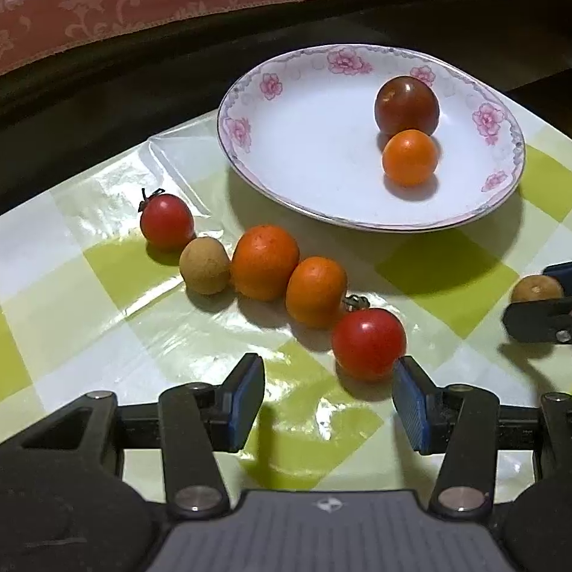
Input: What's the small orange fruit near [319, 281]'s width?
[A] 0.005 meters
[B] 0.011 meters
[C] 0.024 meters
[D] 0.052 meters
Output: [C]
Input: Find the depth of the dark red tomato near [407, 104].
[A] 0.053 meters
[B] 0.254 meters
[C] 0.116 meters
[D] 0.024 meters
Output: [B]
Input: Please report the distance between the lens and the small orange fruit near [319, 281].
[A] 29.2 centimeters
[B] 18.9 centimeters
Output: [B]
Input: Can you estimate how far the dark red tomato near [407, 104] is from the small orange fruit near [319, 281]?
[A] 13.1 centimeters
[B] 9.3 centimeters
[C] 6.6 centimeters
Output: [A]
